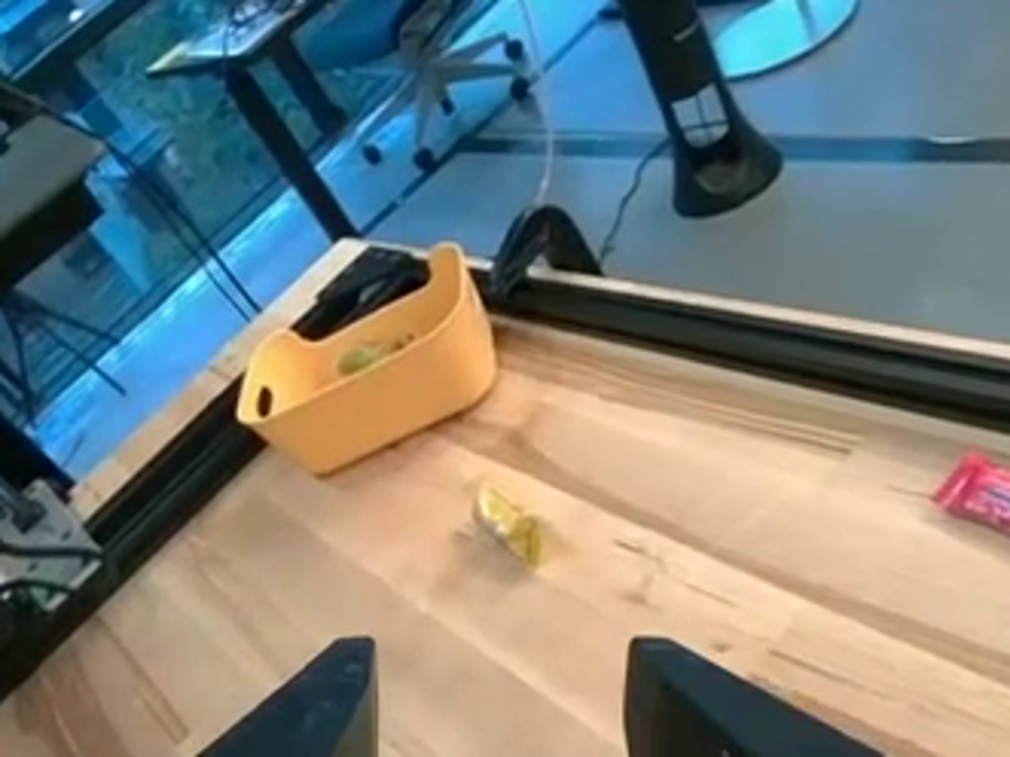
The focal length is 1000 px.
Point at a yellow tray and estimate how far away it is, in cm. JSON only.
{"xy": [324, 413], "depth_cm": 57.0}
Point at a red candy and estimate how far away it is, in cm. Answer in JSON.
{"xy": [990, 492], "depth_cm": 35.4}
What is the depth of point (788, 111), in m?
2.38
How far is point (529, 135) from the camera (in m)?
3.08
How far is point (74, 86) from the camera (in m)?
3.31
